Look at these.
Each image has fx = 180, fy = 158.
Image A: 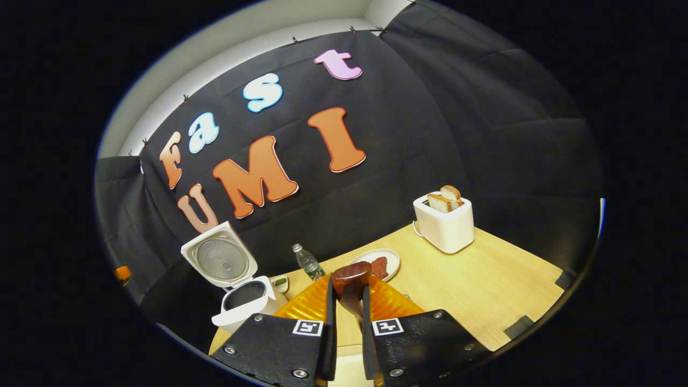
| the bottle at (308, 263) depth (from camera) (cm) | 52.0 |
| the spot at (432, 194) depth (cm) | 48.6 |
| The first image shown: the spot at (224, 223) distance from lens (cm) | 44.8 |
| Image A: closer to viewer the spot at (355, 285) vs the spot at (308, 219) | spot at (355, 285) |
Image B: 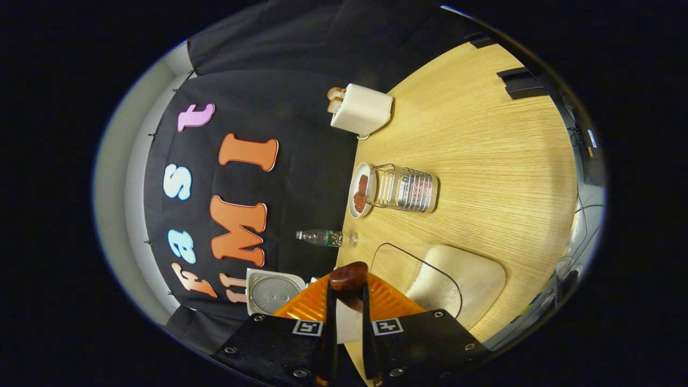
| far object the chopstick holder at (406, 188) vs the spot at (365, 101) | spot at (365, 101) |
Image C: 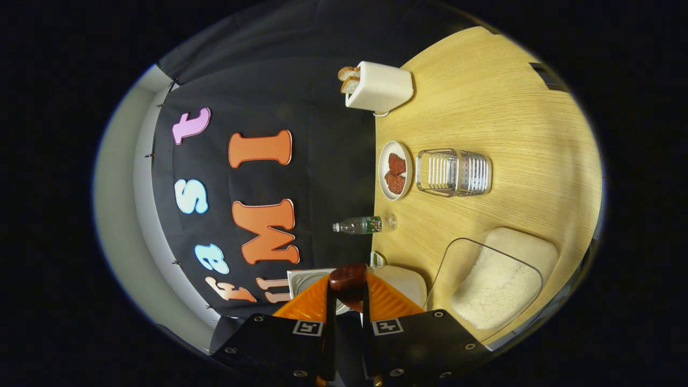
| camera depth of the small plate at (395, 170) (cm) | 50.1 |
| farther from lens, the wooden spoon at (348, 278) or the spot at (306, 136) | spot at (306, 136) |
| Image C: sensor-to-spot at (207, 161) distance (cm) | 59.5 |
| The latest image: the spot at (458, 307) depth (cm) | 24.2 |
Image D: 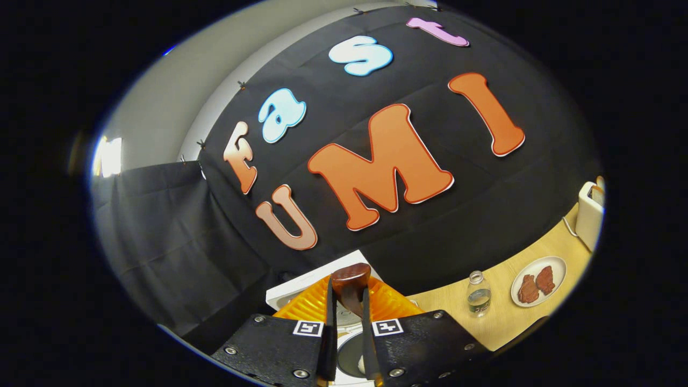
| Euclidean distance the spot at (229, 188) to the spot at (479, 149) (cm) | 106.4 |
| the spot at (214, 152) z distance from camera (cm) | 71.2 |
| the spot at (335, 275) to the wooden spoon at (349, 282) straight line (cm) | 1.5 |
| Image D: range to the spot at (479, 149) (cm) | 35.1 |
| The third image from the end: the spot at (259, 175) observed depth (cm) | 71.3 |
